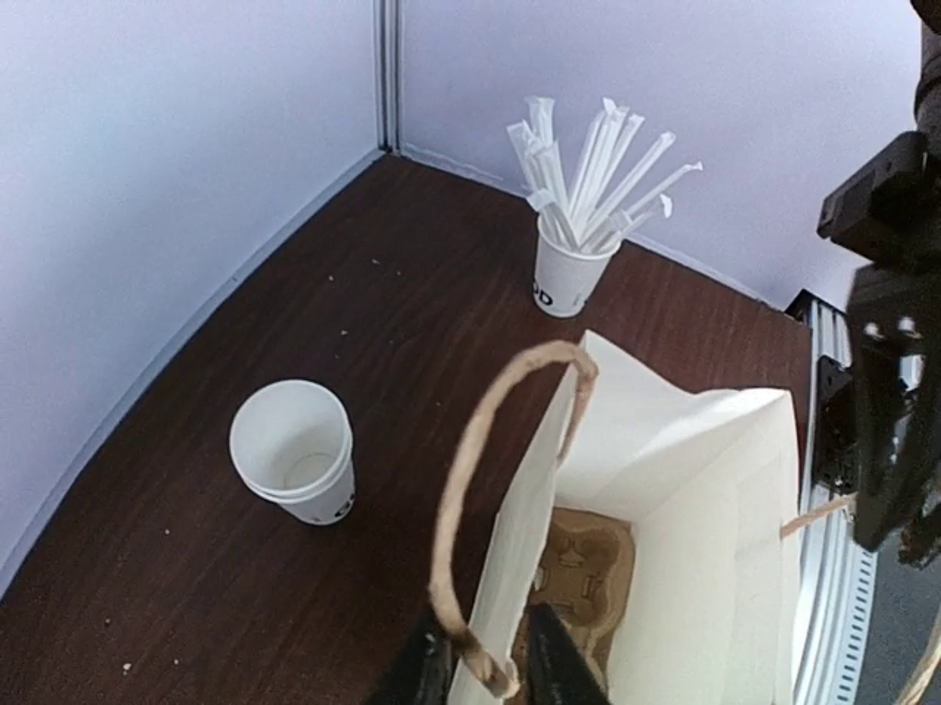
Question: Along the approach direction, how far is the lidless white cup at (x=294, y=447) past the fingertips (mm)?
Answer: 251 mm

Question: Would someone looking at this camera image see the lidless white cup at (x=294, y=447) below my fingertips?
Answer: no

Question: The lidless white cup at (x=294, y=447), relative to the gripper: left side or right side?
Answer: left

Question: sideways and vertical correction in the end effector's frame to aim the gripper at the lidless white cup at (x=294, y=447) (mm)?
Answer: left 155 mm and down 126 mm

